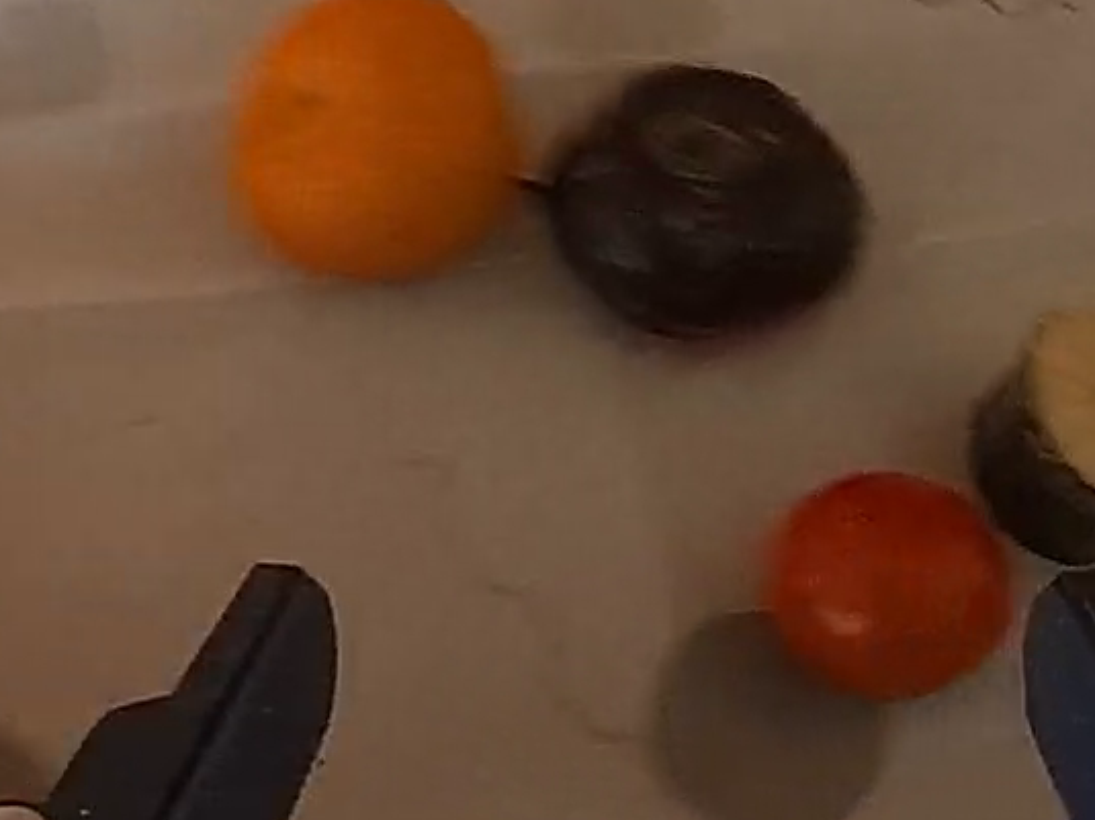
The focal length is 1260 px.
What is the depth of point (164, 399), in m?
0.163
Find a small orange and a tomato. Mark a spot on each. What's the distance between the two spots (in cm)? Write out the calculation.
Small orange: at (373, 131), depth ≈ 15.8 cm
Tomato: at (885, 575), depth ≈ 14.3 cm
Gap across the image ≈ 8.3 cm
Depth gap = 15.8 - 14.3 = 1.5 cm
Distance = √(gap across the image² + depth gap²) = √(8.3² + 1.5²) = 8.4 cm
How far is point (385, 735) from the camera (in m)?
0.143
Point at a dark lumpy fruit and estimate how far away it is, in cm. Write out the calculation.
Location: (703, 205)
Opposite edges: (606, 108), (805, 308)
Span in pixels = √((805 - 606)² + (308 - 108)²) = 282 px
Actual span ≈ 3.9 cm
Distance = focal length · actual span / span in pixels = 1260 · 3.9 / 282 = 17.4 cm
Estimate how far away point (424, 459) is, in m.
0.165
